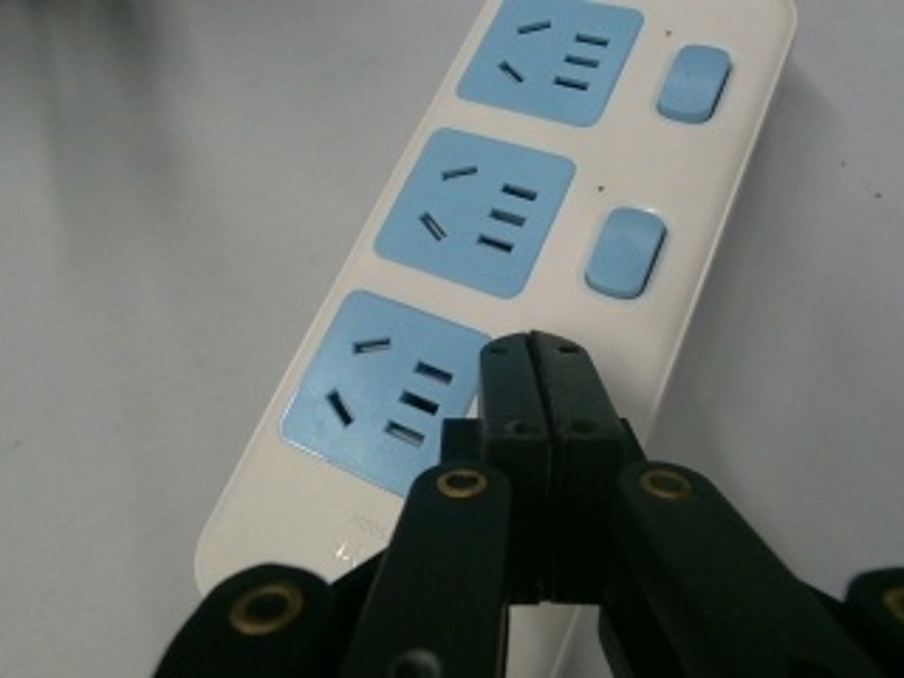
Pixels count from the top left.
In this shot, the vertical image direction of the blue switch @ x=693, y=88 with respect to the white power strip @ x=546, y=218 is up.
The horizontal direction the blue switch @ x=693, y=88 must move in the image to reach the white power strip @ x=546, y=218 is left.
